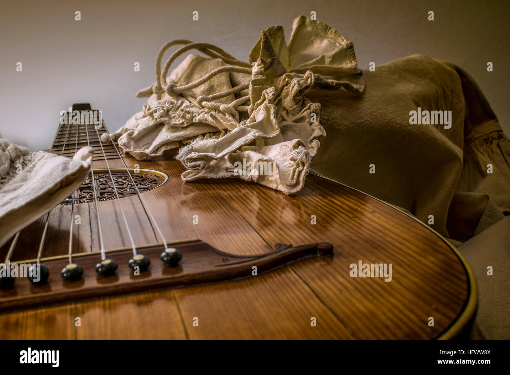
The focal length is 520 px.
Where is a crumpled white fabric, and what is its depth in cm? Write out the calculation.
Location: (266, 118)
Endpoints: (134, 156), (356, 67)
Size in the image = √((356 - 134)² + (156 - 67)²) = 239 px
Physical size ≈ 20.0 cm
Distance from the camera = focal length × physical size / size in the image = 520 × 20.0 / 239 = 43.5 cm
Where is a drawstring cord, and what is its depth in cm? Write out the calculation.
Location: (204, 98)
Endpoints: (156, 57), (249, 96)
Size in the image = √((249 - 156)² + (96 - 57)²) = 101 px
Physical size ≈ 9.4 cm
Distance from the camera = focal length × physical size / size in the image = 520 × 9.4 / 101 = 48.4 cm
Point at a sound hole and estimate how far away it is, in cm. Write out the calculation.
Location: (119, 184)
Endpoints: (60, 203), (166, 176)
Size in the image = √((166 - 60)² + (203 - 176)²) = 109 px
Physical size ≈ 8.4 cm
Distance from the camera = focal length × physical size / size in the image = 520 × 8.4 / 109 = 40.1 cm
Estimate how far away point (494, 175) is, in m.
0.55
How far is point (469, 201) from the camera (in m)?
0.51
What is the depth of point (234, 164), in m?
0.39
